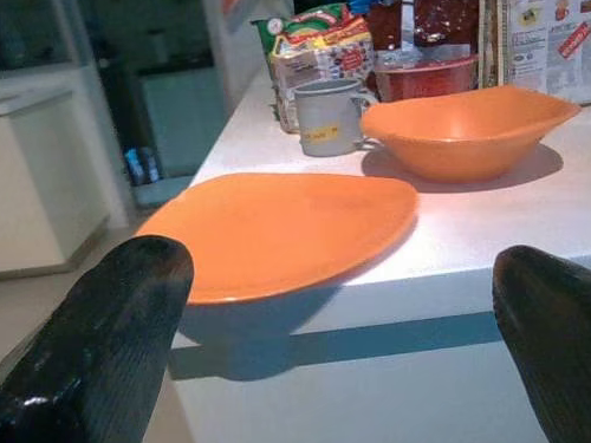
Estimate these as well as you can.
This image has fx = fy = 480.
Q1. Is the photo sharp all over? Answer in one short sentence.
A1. No, it looks a bit soft and grainy, especially in the background.

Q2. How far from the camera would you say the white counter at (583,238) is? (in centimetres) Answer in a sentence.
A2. Judging by eye, the white counter at (583,238) is 31.0 cm from the camera.

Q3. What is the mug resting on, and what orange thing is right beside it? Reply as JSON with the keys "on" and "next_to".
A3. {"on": "white counter", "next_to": "orange bowl"}

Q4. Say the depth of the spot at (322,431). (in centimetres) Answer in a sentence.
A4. The photo places the spot at (322,431) at a depth of 38.4 cm.

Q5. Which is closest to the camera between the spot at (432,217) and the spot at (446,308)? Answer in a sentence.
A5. The spot at (432,217) and the spot at (446,308) differ in depth, and the closer of them is the spot at (446,308).

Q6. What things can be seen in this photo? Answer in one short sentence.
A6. An orange plate, an orange bowl, a grey mug, a red container and some food packets are on a white counter, with two dark gripper fingers in front.

